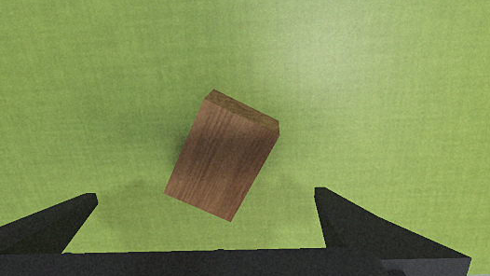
- the block ahead of fingertips along the gripper's pointing direction: 4.4 centimeters
- the spot at column 233, row 164 forward separation from the fingertips along the gripper's pointing direction: 4.3 centimeters
- fingertip-to-spot at column 158, row 226 lateral offset: left 5.6 centimeters
- the spot at column 347, row 139 L/R of the fingertips: right
- the spot at column 158, row 226 vert. offset from the gripper's centerline, wrist cam: down 7.7 centimeters
